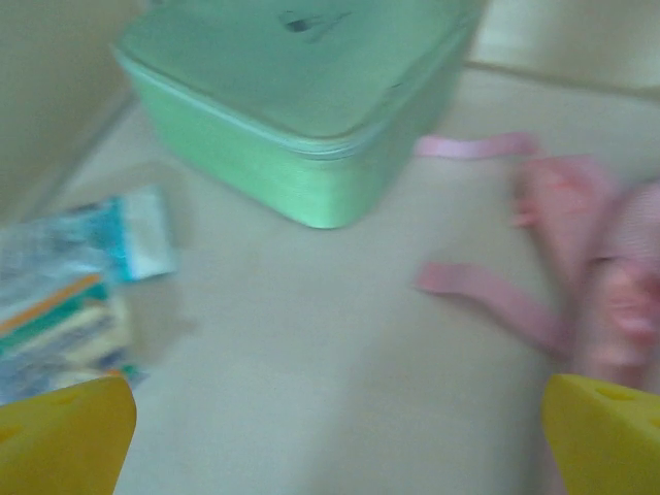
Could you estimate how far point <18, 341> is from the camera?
It's about 263 mm away.
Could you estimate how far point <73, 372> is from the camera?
It's about 251 mm away.
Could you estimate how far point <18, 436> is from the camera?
It's about 67 mm away.
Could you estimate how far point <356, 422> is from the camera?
It's about 246 mm away.
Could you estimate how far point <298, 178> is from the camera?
It's about 283 mm away.
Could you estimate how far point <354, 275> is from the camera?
It's about 301 mm away.
